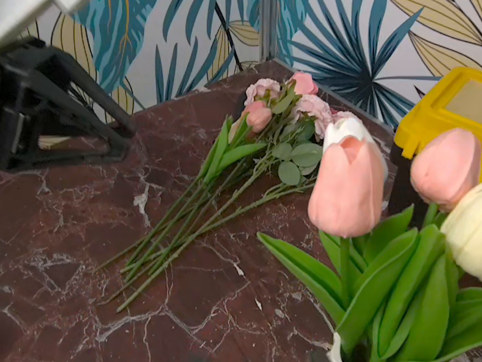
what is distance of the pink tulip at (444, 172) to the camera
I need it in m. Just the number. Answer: 0.198
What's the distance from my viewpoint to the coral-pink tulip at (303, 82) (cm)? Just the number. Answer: 67.6
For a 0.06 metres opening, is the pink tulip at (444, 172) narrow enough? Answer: yes
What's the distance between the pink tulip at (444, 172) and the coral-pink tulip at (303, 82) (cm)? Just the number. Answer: 49.6
